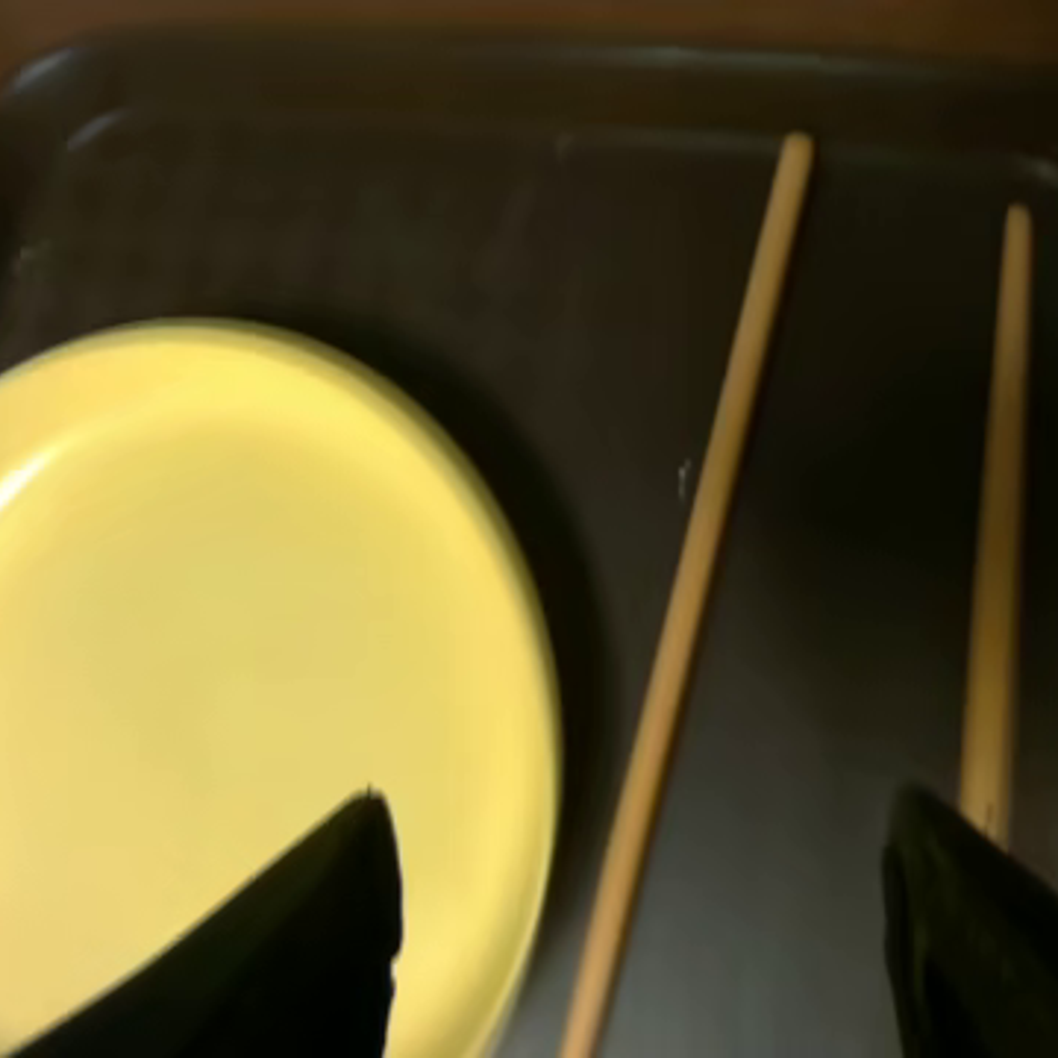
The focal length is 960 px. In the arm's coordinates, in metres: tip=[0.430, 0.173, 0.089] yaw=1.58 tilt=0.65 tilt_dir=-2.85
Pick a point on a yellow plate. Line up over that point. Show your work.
Yellow plate: pixel (166, 621)
Spot straight below the gripper: (723, 799)
Offset right in the image ≈ -0.122 m
Offset up in the image ≈ 0.034 m
Image right, in the arm's axes = (cos(yaw), sin(yaw)) = (cos(1.58), sin(1.58)) = (-0.009, 1.000)
Image up, in the arm's axes = (-sin(yaw), cos(yaw)) = (-1.000, -0.009)
Move = offset right × image right + offset up × image up = -0.122 × (-0.009, 1.000) + 0.034 × (-1.000, -0.009) = (-0.033, -0.122) m
New position = tip + move = (0.430, 0.173) + (-0.033, -0.122) = (0.397, 0.051) m
Distance to move = √((-0.033)² + (-0.122)²) = 0.126 m
Lined up before the move (within 0.02 m)? 0.126 ≥ 0.02, so no
